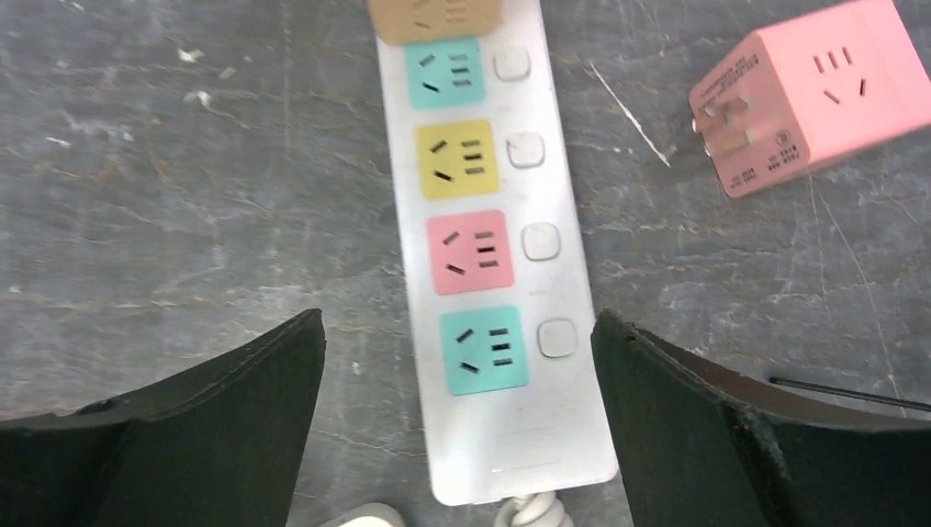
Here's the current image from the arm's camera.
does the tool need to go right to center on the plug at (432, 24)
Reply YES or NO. NO.
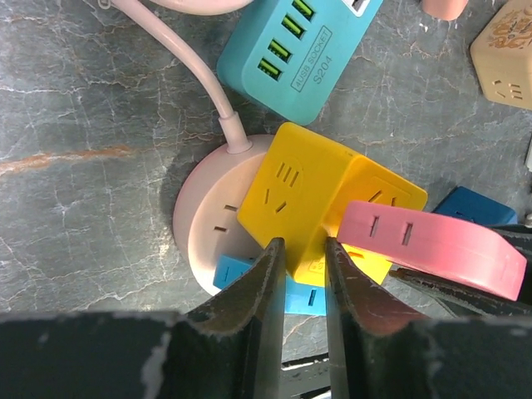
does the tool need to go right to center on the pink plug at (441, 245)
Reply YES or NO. YES.
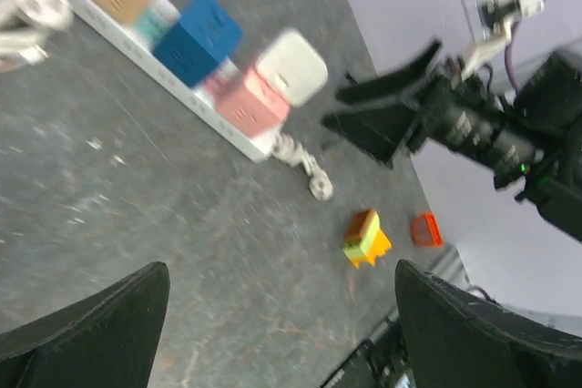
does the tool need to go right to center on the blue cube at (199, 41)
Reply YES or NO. NO.
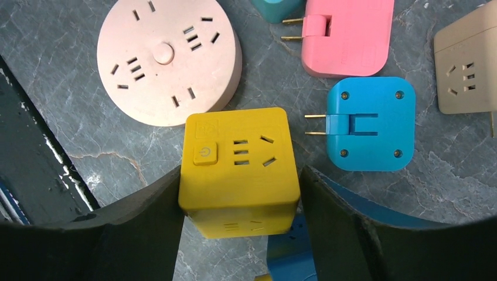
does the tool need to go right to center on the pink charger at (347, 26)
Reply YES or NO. YES.
